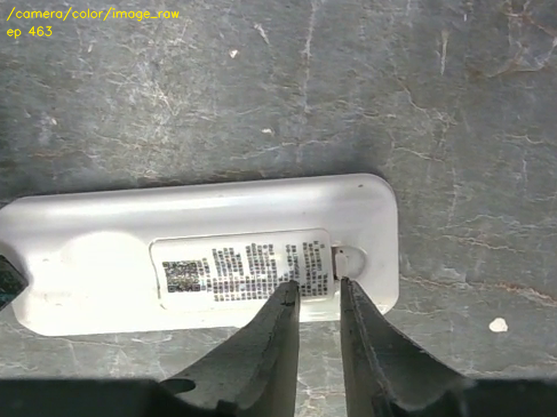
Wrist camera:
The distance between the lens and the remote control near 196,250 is 6.5 inches.
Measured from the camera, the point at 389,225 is 6.4 inches away.
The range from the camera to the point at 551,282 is 6.8 inches.
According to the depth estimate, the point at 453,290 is 7.0 inches from the camera.
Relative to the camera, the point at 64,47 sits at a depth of 6.4 inches.
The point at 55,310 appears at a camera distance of 6.9 inches.
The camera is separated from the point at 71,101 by 6.6 inches.
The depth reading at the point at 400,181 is 6.5 inches.
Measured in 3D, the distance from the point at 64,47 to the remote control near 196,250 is 3.0 inches.
